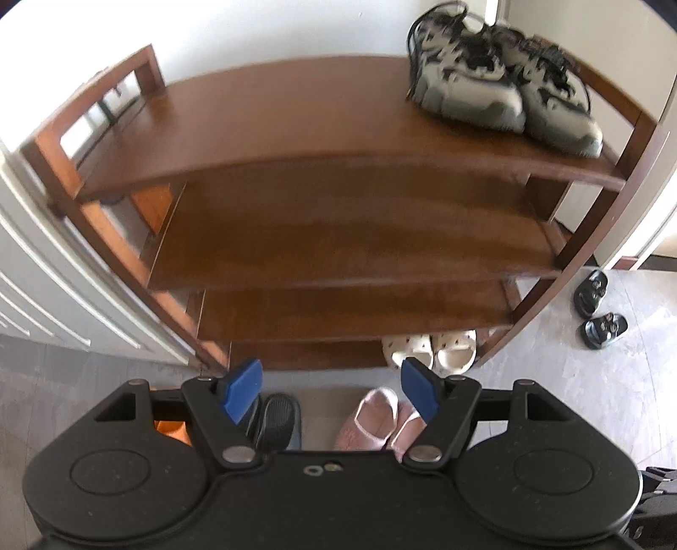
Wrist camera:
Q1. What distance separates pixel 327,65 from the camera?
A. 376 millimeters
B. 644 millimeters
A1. A

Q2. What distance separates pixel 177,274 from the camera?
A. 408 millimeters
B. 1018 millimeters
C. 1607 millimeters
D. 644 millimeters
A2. A

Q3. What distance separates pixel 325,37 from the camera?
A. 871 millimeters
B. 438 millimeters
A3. B

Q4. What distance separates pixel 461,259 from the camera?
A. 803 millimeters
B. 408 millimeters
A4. B

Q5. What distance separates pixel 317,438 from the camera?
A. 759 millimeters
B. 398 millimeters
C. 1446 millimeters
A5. A

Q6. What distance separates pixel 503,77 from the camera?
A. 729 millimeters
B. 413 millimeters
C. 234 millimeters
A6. C

